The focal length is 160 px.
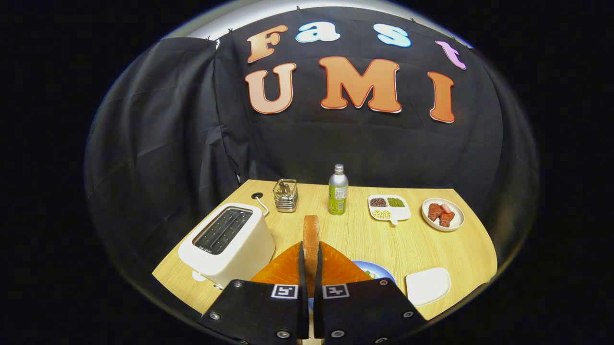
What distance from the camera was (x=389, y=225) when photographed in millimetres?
463

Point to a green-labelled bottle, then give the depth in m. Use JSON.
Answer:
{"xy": [338, 190], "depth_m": 0.489}

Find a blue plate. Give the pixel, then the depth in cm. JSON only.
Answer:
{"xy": [379, 270], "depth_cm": 28.0}

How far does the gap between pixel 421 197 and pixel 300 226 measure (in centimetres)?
56.7

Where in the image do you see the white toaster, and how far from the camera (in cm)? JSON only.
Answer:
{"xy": [226, 245], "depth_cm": 22.6}

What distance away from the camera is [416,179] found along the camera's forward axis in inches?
27.16

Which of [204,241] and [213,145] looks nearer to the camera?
[204,241]

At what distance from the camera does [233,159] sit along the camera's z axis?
962 millimetres

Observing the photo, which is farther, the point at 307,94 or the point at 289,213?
the point at 307,94

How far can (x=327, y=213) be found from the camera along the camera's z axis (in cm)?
55.1

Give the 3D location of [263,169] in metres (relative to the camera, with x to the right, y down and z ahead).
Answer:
(-0.317, -0.070, 1.022)

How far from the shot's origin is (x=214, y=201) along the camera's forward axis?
87.8 centimetres

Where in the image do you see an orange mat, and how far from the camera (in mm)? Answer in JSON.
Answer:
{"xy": [282, 270], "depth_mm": 88}

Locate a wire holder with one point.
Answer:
(285, 195)

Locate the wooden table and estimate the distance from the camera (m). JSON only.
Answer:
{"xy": [421, 249], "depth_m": 0.335}

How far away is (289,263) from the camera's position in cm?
10.0

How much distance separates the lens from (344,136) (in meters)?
0.703

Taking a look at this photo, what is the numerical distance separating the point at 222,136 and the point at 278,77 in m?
0.540

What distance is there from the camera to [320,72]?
560mm

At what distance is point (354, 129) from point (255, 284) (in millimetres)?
728

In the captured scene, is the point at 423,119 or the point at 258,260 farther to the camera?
the point at 423,119

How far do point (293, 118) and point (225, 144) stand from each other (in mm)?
500

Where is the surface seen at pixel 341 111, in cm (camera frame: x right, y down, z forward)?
(13.8, -34.8, 64.3)
